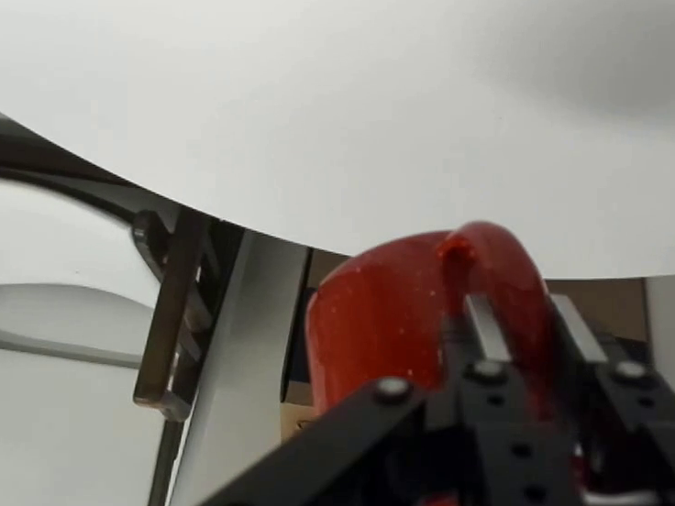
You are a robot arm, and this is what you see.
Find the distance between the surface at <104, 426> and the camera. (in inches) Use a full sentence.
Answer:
The surface at <104, 426> appears at a camera distance of 49.9 inches.
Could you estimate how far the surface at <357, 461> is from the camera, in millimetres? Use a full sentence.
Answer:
The surface at <357, 461> lies at roughly 102 millimetres from the camera.
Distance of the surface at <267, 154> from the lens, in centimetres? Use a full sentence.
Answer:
The distance between the lens and the surface at <267, 154> is 49.3 centimetres.
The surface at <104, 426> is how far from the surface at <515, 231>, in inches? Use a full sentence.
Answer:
The distance of the surface at <515, 231> from the surface at <104, 426> is about 39.0 inches.
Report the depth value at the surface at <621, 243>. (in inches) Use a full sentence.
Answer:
The distance between the lens and the surface at <621, 243> is 20.5 inches.
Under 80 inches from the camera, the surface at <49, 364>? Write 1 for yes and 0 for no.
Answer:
1
